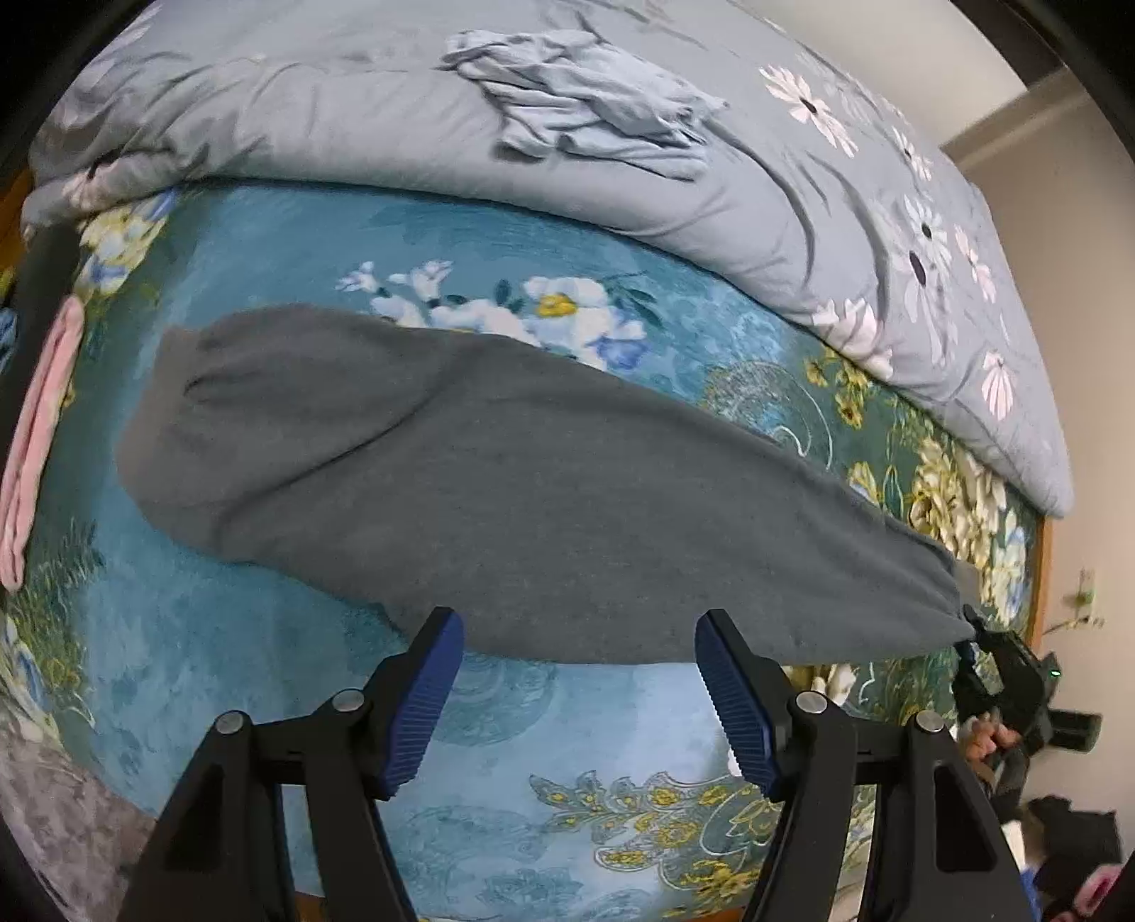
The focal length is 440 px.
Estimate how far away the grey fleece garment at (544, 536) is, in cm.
29.6
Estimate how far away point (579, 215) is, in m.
0.308
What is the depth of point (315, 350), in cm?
26.0
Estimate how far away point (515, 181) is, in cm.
28.8
